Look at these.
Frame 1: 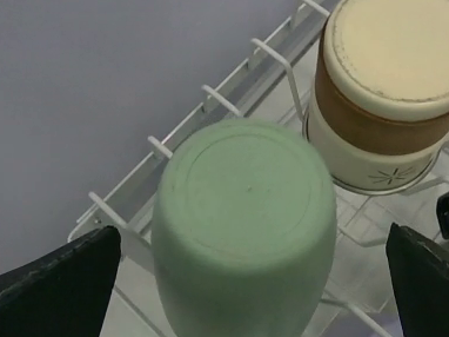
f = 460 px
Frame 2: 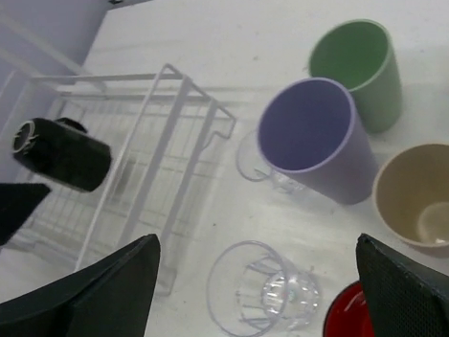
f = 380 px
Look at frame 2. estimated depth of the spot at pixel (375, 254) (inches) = 4.6
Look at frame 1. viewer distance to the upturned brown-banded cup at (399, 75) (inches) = 6.7
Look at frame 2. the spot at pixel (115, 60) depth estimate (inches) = 30.8
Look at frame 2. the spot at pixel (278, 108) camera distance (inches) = 13.1
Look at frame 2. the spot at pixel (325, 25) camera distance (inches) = 19.5
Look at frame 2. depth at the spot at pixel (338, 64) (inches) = 14.8
